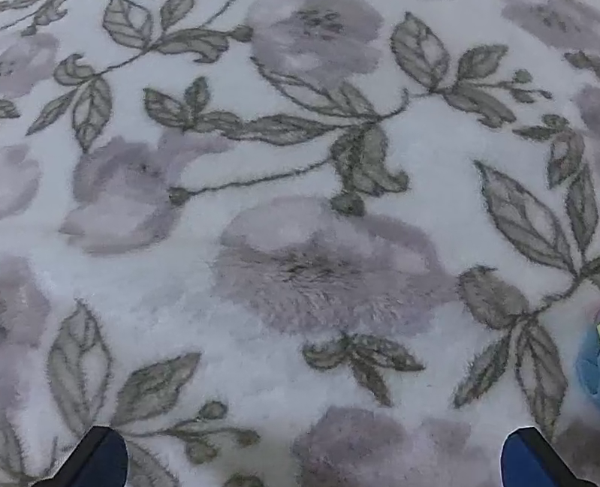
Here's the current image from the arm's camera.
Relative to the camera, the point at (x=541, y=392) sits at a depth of 13.4 cm.
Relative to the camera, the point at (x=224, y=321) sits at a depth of 14.7 cm.
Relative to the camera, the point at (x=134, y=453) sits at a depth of 13.0 cm.
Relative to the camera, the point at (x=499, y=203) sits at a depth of 16.1 cm.
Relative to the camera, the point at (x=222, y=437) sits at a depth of 13.2 cm.
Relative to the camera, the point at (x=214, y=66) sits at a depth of 19.2 cm.
